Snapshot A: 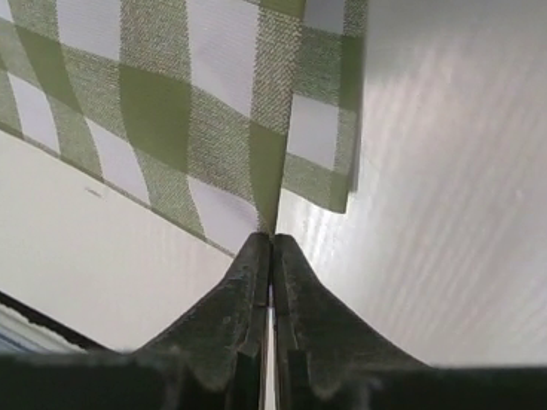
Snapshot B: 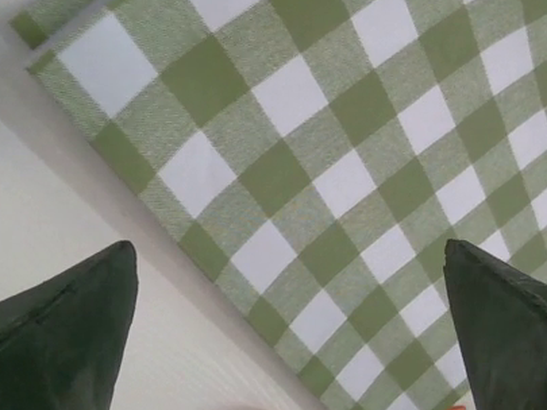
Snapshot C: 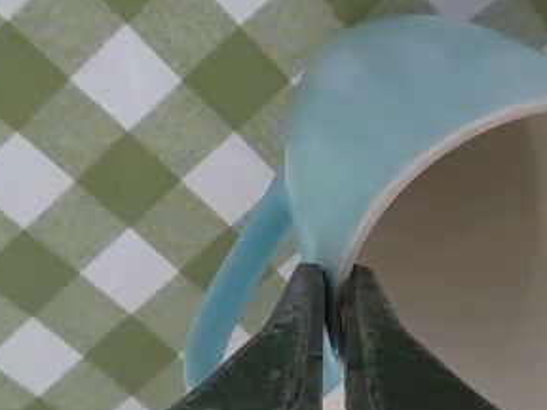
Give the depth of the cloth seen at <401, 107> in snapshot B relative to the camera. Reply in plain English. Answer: The depth of the cloth seen at <401, 107> in snapshot B is 22.7cm.
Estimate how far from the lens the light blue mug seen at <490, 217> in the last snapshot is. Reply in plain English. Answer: The light blue mug seen at <490, 217> in the last snapshot lies at roughly 21.1cm from the camera.
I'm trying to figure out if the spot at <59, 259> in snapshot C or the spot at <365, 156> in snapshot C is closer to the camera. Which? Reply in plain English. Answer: When the spot at <59, 259> in snapshot C and the spot at <365, 156> in snapshot C are compared by distance to the camera, the closer is the spot at <365, 156> in snapshot C.
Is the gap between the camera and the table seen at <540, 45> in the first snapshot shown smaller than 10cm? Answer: no
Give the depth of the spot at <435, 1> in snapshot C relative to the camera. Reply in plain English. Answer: The photo places the spot at <435, 1> in snapshot C at a depth of 23.4cm.
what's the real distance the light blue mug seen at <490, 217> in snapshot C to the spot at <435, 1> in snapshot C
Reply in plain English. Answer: In the real scene, the light blue mug seen at <490, 217> in snapshot C and the spot at <435, 1> in snapshot C are separated by 7.4cm, point to point.
